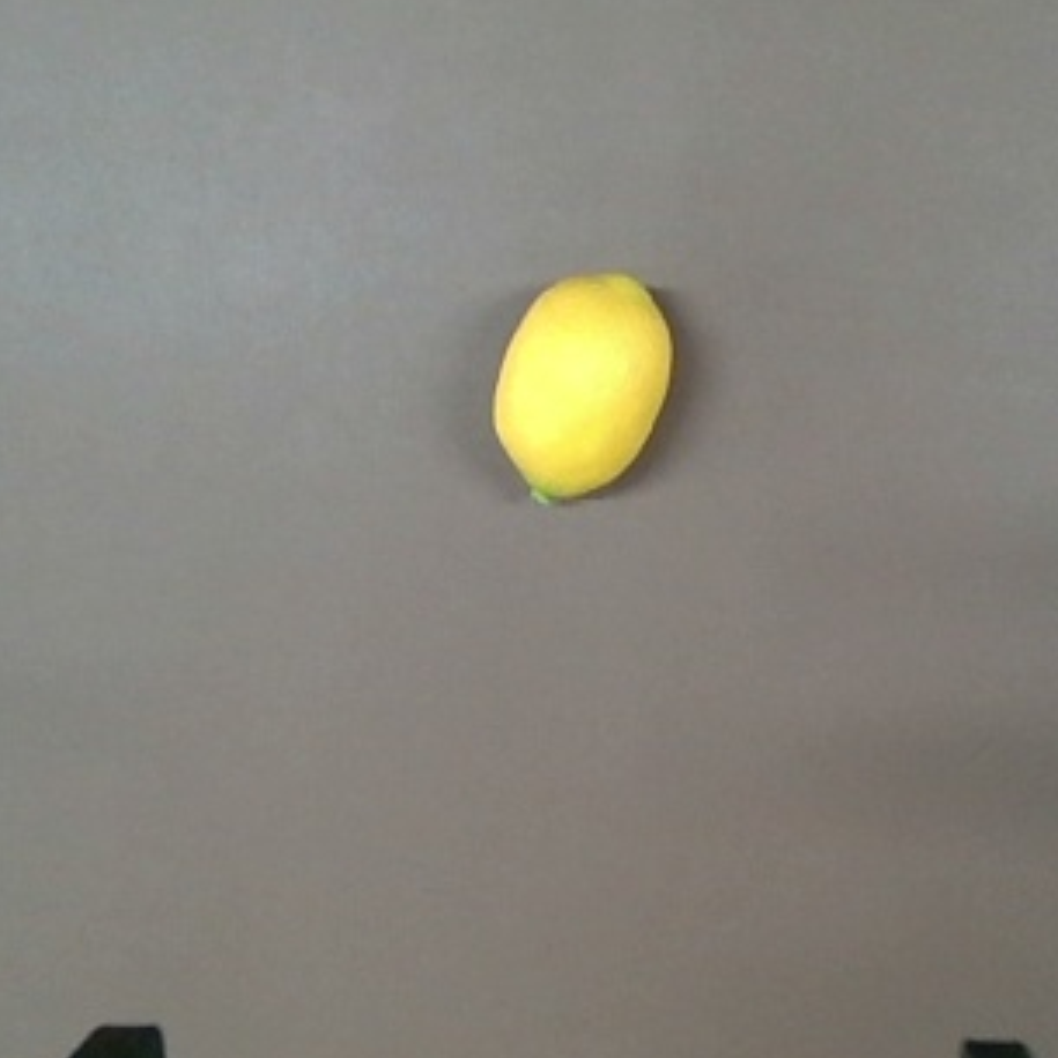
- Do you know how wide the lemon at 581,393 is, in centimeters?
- approx. 6.0 centimeters
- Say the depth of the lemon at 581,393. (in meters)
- approx. 0.490 meters
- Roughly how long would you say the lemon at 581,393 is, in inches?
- approx. 3.4 inches
